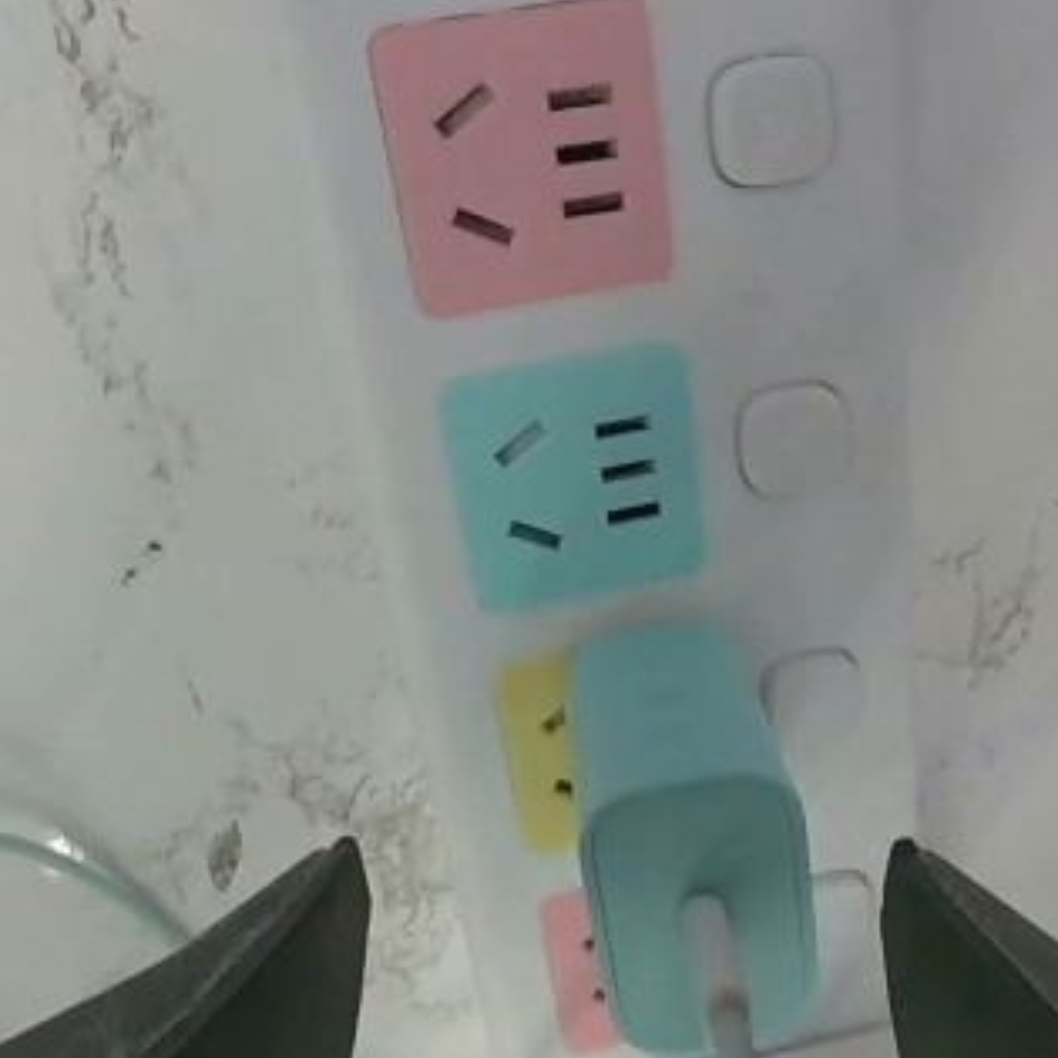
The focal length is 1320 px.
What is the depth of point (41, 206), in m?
0.178
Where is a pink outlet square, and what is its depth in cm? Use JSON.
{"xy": [559, 918], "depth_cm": 24.7}
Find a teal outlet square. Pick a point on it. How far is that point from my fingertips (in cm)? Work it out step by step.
Where the fingertips would meet: at (621, 885), depth ≈ 14.9 cm
Teal outlet square: at (572, 455), depth ≈ 20.8 cm
Forward = object depth - fingertip depth = 20.8 - 14.9 = 5.9 cm
Right of the fingertips ≈ -0.8 cm
Down from the fingertips ≈ -6.0 cm
Distance = √(forward² + right² + down²) = √(5.9² + (-0.8)² + (-6.0)²) = 8.5 cm
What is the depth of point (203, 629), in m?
0.210
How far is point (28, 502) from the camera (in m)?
0.195
